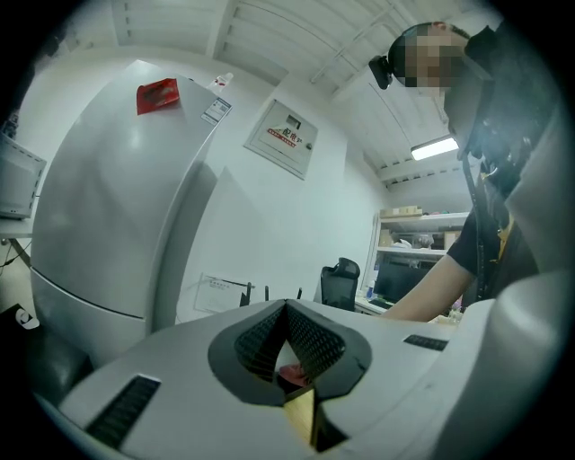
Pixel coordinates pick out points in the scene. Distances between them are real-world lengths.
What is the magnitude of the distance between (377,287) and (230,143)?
1.905m

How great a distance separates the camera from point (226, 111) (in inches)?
15.62

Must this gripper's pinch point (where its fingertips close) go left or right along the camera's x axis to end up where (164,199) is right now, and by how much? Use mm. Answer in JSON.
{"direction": "left", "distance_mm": 366}

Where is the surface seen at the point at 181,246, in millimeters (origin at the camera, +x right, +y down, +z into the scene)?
(-538, 86, 589)

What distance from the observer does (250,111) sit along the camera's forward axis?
753mm

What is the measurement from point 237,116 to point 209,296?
44.06 inches

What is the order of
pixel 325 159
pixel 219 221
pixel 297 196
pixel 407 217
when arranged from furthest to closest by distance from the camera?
pixel 407 217 > pixel 325 159 > pixel 297 196 > pixel 219 221

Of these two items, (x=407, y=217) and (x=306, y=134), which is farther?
(x=407, y=217)

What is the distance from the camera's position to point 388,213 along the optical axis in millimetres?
1618

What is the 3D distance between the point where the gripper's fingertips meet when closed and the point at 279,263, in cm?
75.6

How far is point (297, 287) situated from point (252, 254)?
408 millimetres

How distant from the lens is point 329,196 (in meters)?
1.071

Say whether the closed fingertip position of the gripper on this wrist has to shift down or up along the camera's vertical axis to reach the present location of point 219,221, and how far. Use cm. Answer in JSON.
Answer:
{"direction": "up", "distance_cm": 9.8}

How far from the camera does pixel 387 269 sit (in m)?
1.283

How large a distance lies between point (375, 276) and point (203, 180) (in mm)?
1969

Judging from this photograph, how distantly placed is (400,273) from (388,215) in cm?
83.8

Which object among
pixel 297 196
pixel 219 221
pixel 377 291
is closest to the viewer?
pixel 219 221

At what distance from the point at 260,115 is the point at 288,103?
348 millimetres

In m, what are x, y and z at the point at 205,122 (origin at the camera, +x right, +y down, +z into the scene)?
(-0.283, -0.374, 0.357)

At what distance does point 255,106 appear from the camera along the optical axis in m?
0.769

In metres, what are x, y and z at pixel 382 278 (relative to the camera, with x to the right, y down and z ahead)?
(1.082, 0.557, 1.298)

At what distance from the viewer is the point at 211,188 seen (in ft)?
2.179

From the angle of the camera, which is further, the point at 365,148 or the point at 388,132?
the point at 365,148

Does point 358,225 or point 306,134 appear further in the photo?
point 358,225

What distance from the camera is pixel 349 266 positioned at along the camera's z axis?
1.127m

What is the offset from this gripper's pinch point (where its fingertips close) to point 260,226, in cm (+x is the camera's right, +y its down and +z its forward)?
(-16.4, -7.1, 67.9)

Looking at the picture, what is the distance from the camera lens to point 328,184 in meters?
1.070
